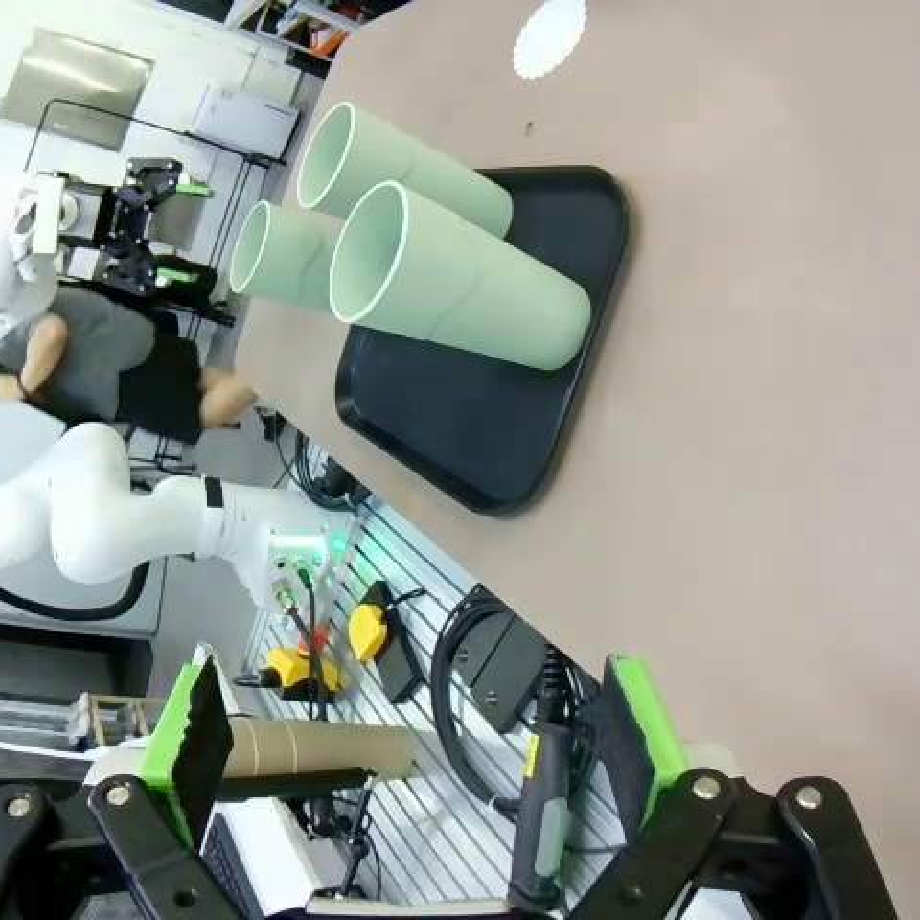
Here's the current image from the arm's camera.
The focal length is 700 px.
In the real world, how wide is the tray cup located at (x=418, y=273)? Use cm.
7.0 centimetres.
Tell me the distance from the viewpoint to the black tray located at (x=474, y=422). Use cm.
52.0 centimetres.
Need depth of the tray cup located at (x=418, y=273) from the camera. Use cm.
35.1 centimetres.
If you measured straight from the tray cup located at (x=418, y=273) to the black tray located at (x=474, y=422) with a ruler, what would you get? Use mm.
189 millimetres.
